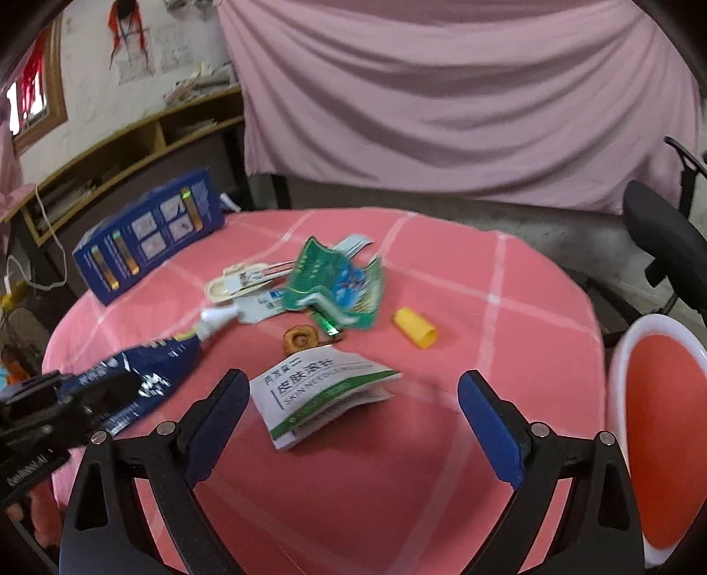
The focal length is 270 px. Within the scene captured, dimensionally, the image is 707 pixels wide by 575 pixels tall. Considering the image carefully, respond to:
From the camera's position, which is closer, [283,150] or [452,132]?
[452,132]

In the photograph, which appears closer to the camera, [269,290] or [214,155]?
[269,290]

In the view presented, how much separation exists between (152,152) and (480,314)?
1018mm

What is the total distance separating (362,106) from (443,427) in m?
0.960

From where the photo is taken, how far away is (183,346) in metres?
0.140

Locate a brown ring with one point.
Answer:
(301, 339)

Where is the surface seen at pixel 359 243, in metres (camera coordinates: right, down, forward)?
(0.008, -0.047, 0.241)

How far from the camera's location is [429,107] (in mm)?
688

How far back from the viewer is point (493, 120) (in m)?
0.623

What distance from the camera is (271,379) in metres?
0.133

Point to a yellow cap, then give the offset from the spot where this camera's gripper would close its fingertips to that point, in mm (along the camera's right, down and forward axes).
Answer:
(416, 327), offset (38, -17, 33)

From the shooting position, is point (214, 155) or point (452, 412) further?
point (214, 155)

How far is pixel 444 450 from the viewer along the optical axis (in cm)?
10.8

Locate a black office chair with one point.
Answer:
[663, 230]

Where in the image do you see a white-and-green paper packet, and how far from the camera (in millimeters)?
(318,394), 118 millimeters

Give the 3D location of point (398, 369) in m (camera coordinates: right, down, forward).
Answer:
(0.027, 0.041, 0.148)

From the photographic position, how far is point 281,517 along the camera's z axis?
86 mm

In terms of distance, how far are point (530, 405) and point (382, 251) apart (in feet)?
0.555

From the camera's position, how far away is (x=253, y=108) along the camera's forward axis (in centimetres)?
83.7

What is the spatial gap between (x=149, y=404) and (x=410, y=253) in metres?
0.229

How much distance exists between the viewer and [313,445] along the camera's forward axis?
0.376 feet
